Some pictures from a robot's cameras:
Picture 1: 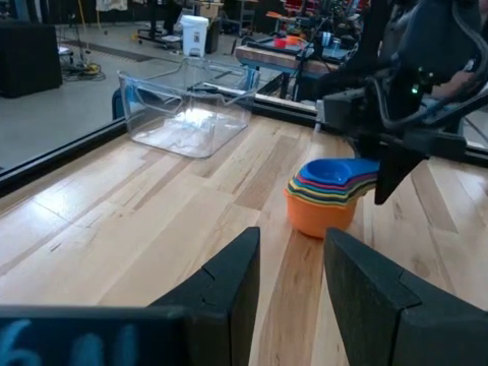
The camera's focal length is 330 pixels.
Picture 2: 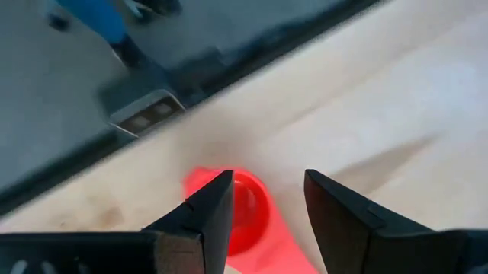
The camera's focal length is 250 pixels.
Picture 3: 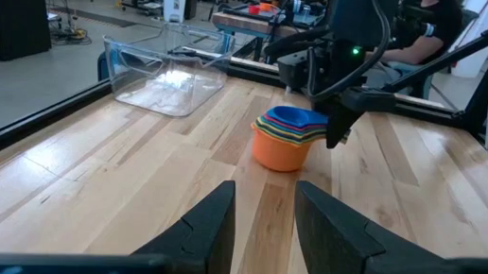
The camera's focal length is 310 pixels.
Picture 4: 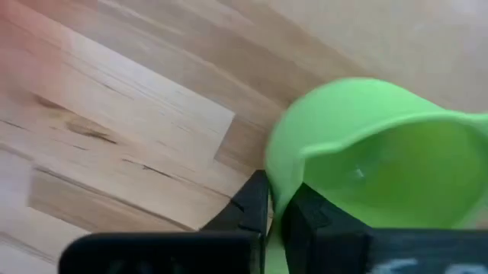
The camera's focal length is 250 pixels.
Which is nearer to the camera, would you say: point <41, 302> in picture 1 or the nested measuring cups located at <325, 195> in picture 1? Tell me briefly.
Looks like point <41, 302> in picture 1.

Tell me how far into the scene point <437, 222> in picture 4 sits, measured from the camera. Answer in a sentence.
The camera is 0.115 m from point <437, 222> in picture 4.

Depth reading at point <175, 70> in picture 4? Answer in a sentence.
It's roughly 0.129 m from the lens.

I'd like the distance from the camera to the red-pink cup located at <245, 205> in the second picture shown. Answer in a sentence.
I'd estimate 0.181 m.

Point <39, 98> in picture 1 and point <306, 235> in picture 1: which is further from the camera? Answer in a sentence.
My answer is point <39, 98> in picture 1.

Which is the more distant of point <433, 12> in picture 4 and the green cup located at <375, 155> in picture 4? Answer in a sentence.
The green cup located at <375, 155> in picture 4 is further.

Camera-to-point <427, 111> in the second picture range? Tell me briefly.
0.209 m, roughly.

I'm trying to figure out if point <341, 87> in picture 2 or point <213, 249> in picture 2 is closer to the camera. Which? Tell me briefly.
Should be point <213, 249> in picture 2.

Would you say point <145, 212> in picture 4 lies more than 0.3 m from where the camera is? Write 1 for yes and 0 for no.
0

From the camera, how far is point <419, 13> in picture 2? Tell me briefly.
About 0.223 m from the camera.

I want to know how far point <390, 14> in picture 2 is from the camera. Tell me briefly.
0.223 m, roughly.

